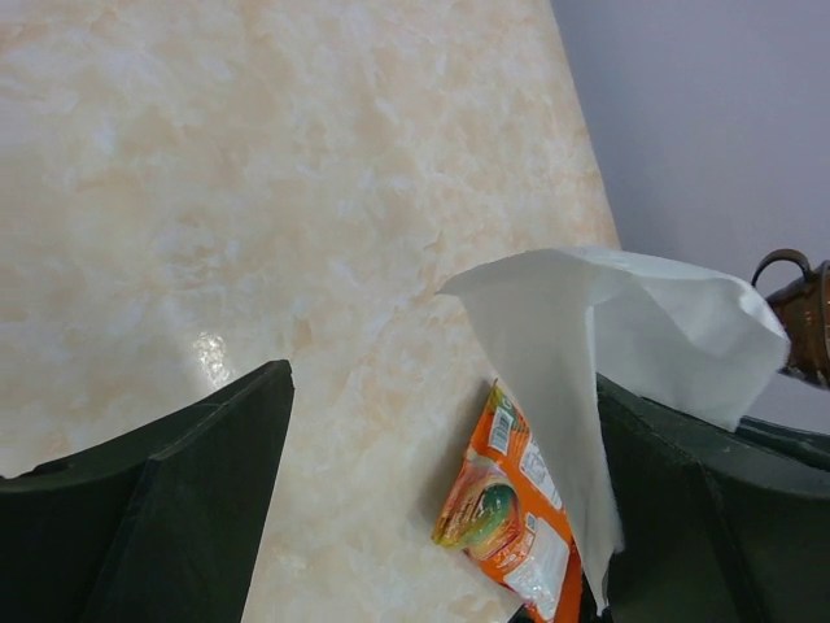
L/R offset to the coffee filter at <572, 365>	4cm right
